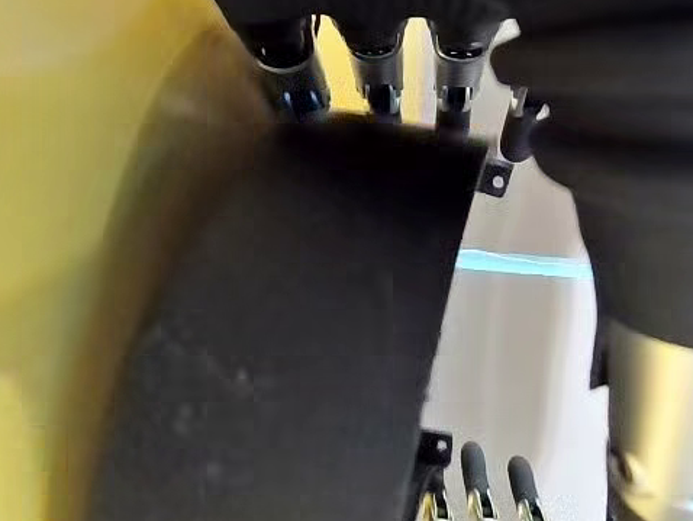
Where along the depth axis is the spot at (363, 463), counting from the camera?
Approx. 7.9 centimeters
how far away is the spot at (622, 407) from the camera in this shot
Approx. 6.8 centimeters
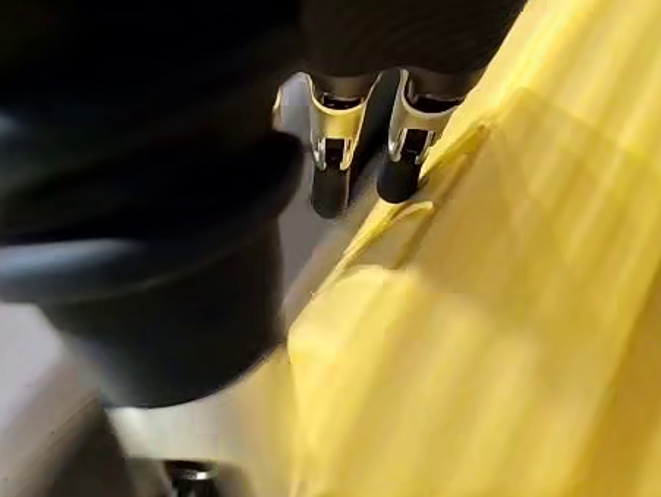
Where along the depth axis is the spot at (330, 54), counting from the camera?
Approx. 7.4 centimeters
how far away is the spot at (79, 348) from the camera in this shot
Approx. 7.0 centimeters
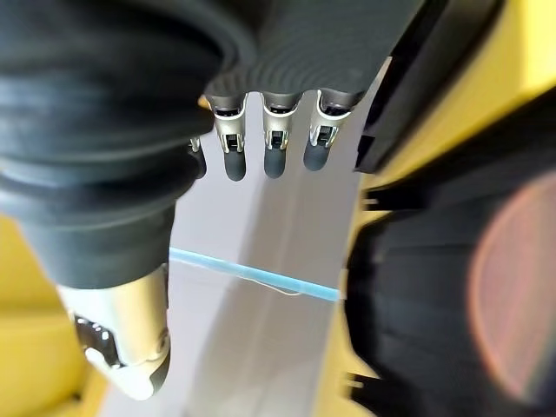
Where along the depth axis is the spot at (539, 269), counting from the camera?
Approx. 11.4 centimeters
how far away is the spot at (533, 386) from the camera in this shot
Approx. 10.5 centimeters
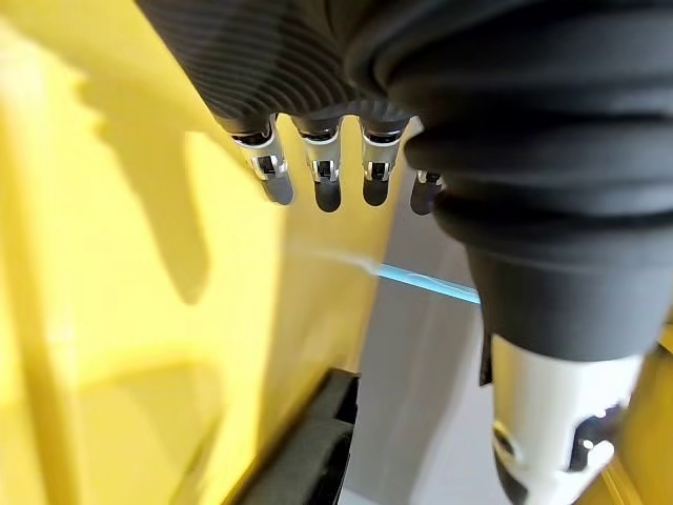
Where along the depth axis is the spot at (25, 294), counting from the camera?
Approx. 10.7 centimeters
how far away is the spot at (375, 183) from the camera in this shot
Approx. 18.2 centimeters
